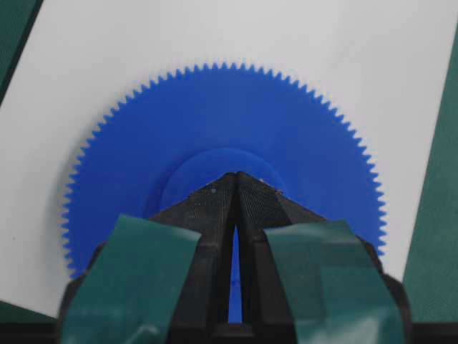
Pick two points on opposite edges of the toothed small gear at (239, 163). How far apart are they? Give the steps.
True size ~ 14.1 cm
Edge pixels: (70, 176), (364, 154)
Size in pixels = sqrt((364 - 70)**2 + (176 - 154)**2) = 295 px
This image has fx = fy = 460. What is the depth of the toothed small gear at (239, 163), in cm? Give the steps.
Distance = focal length * true size / size in pixels = 460 * 14.1 / 295 = 22.0 cm
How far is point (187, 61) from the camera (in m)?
0.240
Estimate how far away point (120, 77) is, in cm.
23.7
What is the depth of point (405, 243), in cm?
22.3
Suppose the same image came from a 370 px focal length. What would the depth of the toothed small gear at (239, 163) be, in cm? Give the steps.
Distance = focal length * true size / size in pixels = 370 * 14.1 / 295 = 17.7 cm
